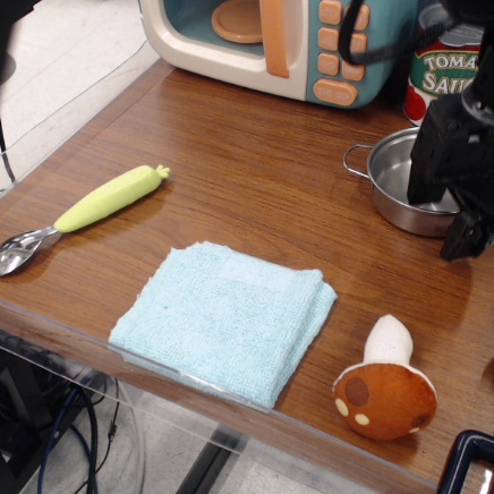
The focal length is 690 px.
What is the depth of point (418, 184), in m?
0.48
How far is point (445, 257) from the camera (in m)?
0.46
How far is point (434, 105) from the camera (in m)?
0.40
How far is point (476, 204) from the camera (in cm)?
43.3
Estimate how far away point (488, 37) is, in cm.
37.9
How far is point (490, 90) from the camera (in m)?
0.39
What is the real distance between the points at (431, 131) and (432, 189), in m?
0.09
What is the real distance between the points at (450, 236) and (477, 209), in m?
0.03
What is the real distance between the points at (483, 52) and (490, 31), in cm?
1.5
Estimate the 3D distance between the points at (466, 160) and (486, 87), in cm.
4.4
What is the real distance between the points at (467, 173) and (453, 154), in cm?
2.5
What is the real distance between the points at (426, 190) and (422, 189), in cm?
0.5
